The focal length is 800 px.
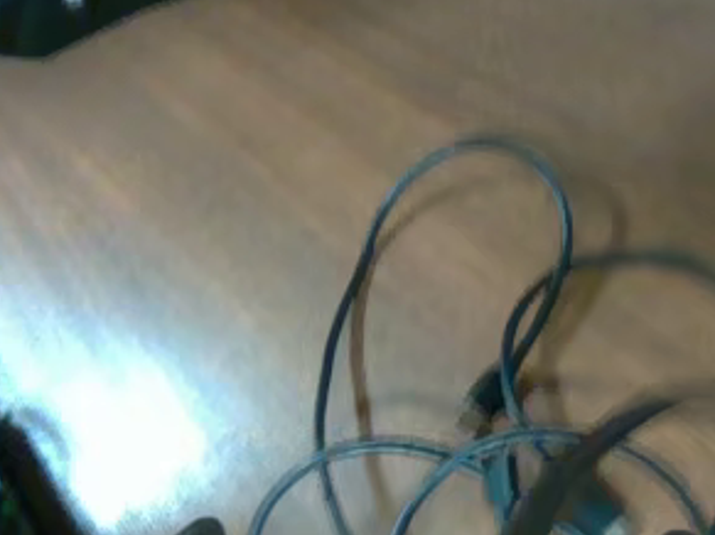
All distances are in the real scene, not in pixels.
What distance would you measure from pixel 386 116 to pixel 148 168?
0.178m

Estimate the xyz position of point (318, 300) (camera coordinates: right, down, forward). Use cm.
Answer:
(-2.0, 1.8, 44.8)

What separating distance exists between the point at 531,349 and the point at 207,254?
0.220 meters

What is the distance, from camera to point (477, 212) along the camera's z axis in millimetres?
433

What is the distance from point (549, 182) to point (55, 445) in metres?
0.316

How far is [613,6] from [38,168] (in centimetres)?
42.9

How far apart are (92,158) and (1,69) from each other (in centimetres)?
19.1

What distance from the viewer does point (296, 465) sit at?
1.313 feet

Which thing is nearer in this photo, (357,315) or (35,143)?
(357,315)

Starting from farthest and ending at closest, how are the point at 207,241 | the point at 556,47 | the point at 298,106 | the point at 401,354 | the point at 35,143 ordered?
the point at 35,143 > the point at 298,106 > the point at 207,241 > the point at 556,47 > the point at 401,354

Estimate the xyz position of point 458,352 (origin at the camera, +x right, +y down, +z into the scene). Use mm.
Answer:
(51, 42, 394)

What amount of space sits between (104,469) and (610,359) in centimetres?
27.7

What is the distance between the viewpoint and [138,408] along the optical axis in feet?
1.517

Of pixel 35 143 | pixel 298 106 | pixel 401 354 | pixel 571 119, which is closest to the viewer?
pixel 401 354

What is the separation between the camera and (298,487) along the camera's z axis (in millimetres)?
393

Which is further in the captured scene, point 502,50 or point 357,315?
point 502,50

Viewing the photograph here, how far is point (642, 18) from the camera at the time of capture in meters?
0.455

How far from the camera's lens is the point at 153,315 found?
496 mm

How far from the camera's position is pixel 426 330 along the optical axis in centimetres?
40.9

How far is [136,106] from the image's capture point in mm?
615

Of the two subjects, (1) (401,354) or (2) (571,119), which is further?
(2) (571,119)

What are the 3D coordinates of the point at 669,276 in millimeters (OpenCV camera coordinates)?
(149, 4, 366)

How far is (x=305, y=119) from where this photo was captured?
529mm
